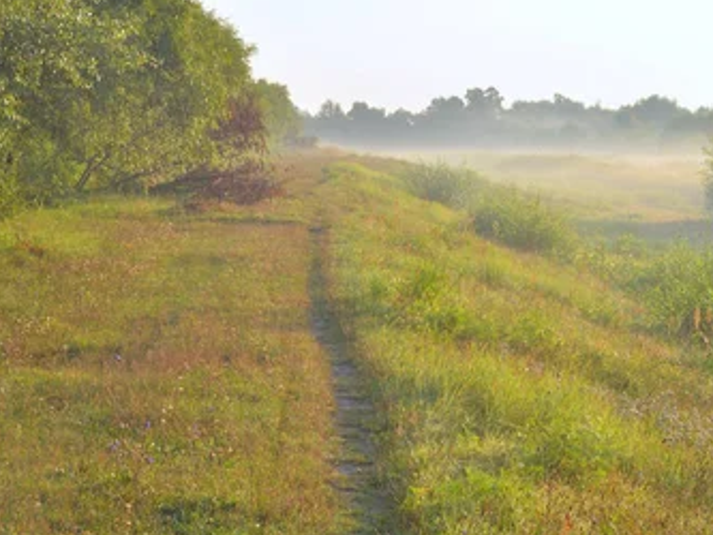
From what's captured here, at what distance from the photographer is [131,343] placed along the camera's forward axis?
1162 cm

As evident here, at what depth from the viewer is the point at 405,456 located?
794 cm

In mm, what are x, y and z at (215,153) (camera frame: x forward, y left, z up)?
(36063, 6106, 4928)

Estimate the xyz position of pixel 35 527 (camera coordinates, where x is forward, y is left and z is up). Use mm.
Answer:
(6126, 2400, -1944)

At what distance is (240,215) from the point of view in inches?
1179

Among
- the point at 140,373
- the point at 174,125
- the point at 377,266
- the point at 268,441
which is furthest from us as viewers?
the point at 174,125

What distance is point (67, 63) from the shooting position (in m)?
20.7

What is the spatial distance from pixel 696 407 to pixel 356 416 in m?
5.03

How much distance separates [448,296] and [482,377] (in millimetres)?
5300

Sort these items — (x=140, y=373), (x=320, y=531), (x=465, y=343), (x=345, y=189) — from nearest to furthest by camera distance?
(x=320, y=531)
(x=140, y=373)
(x=465, y=343)
(x=345, y=189)

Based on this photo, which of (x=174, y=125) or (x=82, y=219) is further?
(x=174, y=125)

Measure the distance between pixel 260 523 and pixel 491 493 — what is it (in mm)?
1959

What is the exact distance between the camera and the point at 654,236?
5224 cm

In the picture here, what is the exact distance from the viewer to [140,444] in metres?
7.88

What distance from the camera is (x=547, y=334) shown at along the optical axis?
47.1 feet

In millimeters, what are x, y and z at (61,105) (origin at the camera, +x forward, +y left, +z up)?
(25622, 9127, 4987)

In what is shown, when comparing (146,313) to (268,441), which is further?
(146,313)

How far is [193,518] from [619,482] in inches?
156

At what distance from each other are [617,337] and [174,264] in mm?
9503

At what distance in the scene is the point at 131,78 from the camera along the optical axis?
28593 millimetres

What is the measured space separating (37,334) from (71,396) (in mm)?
2889

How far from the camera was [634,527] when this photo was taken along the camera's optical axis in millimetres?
6734

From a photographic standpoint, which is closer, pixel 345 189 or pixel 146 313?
pixel 146 313
